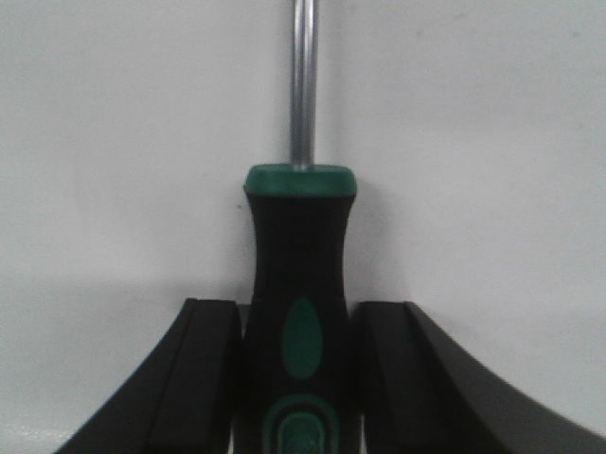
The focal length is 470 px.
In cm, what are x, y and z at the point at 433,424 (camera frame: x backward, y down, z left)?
(-7.5, 3.4, -2.1)

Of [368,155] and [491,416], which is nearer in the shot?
[491,416]

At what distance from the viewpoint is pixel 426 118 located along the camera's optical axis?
0.113 meters

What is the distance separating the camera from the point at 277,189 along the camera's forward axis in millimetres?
95

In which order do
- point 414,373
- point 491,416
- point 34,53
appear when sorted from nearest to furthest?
point 491,416 → point 414,373 → point 34,53

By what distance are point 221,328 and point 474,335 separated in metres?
0.066

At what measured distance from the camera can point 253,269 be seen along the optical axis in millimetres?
118

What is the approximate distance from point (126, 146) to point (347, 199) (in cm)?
5.6

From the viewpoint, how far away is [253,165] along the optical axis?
4.46 inches

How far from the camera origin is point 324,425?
0.096 m

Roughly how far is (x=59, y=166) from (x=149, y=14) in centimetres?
4.2

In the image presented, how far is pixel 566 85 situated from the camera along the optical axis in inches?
4.36

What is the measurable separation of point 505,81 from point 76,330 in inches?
4.79

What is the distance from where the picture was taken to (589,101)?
0.111 metres

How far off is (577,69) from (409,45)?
3.9cm

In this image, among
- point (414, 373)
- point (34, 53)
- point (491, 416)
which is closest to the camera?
point (491, 416)

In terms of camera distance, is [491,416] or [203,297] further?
[203,297]

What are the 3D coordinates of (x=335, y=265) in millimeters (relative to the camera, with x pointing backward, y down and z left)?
(-100, 12, -7)

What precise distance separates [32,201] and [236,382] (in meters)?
0.067

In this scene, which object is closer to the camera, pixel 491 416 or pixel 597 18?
pixel 491 416

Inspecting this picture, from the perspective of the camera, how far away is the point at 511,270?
11.8cm

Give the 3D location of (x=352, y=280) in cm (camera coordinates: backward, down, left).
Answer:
(-11.8, 1.7, -1.3)

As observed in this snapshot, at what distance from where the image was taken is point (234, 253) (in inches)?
4.67
